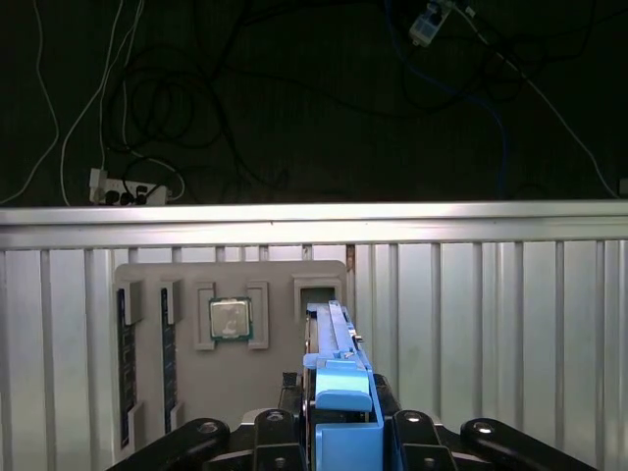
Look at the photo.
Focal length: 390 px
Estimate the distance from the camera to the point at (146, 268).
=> Roughly 34.6 centimetres.
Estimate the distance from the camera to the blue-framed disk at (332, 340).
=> Roughly 17.6 centimetres.
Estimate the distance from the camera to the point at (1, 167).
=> Roughly 117.3 centimetres.
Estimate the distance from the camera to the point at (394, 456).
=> Roughly 10.0 centimetres.
